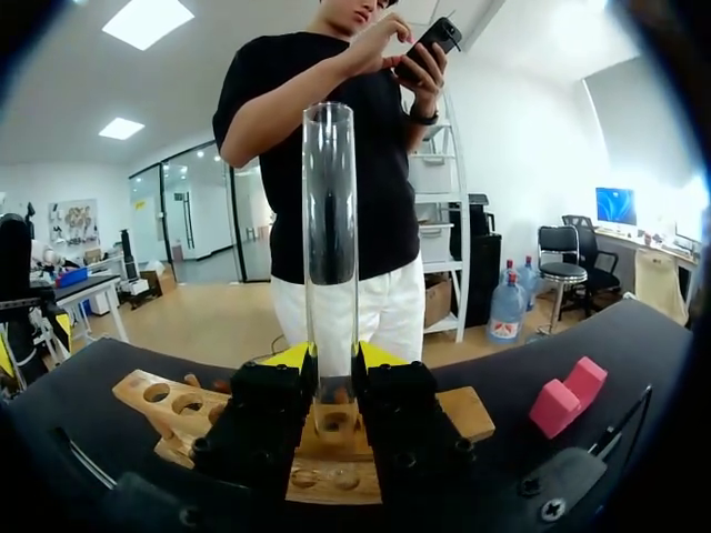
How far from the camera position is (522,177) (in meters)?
1.513

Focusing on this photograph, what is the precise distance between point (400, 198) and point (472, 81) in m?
2.097

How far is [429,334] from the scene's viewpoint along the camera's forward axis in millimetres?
1574

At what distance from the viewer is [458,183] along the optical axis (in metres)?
1.249

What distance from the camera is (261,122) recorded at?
1.011ft

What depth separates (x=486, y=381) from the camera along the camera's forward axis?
0.193 metres

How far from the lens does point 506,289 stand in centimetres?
125.5

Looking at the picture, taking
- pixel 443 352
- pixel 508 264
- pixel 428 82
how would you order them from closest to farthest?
pixel 428 82, pixel 443 352, pixel 508 264

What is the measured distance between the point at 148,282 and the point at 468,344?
13.249 ft

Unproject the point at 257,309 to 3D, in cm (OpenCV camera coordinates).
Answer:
(-90.9, 54.6, 238.7)

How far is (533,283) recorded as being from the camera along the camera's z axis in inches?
58.10

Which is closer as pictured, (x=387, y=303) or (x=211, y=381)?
(x=211, y=381)

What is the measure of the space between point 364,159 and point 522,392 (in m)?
0.428

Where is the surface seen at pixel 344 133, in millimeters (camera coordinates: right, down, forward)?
(1, -51, 87)

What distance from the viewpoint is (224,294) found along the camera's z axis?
2868 millimetres

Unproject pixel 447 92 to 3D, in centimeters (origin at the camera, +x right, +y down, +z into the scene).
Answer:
(63.9, -100.7, 105.2)

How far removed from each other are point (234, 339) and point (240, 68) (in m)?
1.936

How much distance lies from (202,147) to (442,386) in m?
4.181

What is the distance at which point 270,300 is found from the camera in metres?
2.617

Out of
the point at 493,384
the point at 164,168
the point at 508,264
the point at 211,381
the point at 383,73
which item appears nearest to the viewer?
the point at 493,384

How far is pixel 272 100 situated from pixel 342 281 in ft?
1.106

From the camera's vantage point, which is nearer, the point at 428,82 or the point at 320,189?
the point at 320,189

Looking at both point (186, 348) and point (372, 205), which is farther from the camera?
point (186, 348)
